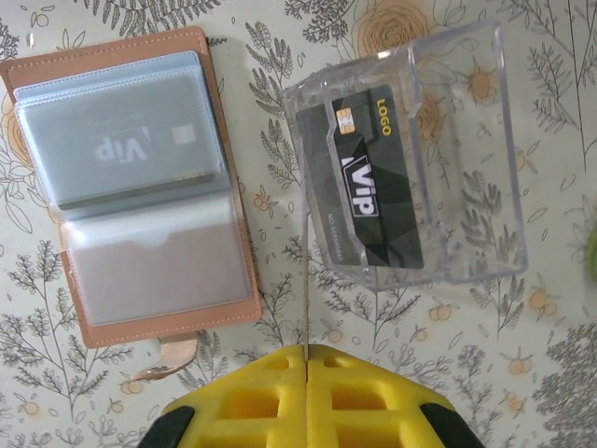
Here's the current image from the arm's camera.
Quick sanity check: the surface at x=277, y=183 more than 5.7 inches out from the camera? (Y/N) Y
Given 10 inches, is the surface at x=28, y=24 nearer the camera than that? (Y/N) Y
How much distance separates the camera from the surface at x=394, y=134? 6.2 inches
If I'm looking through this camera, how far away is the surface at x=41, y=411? 9.3 inches
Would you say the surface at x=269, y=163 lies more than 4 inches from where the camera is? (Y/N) Y
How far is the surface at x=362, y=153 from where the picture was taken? 6.7 inches
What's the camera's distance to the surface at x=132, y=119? 7.2 inches
